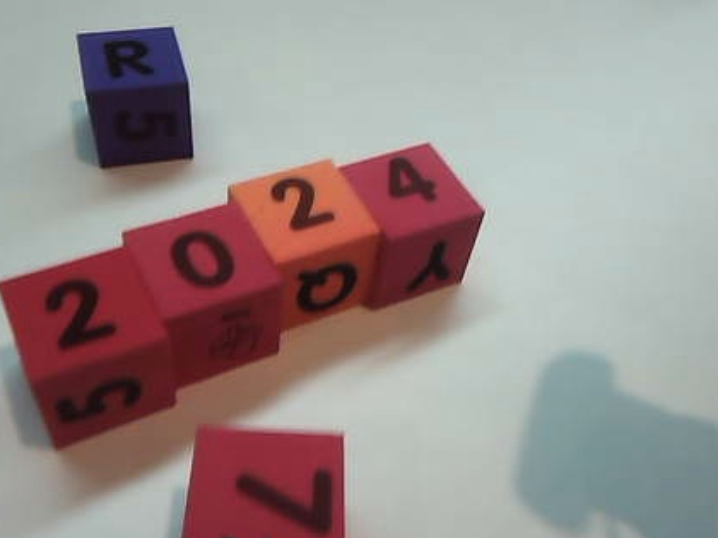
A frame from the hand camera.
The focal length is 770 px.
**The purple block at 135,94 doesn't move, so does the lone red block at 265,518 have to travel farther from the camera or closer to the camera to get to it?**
Farther

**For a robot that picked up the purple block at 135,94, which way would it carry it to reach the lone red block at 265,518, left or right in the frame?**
Right

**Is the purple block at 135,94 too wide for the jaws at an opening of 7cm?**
Nope

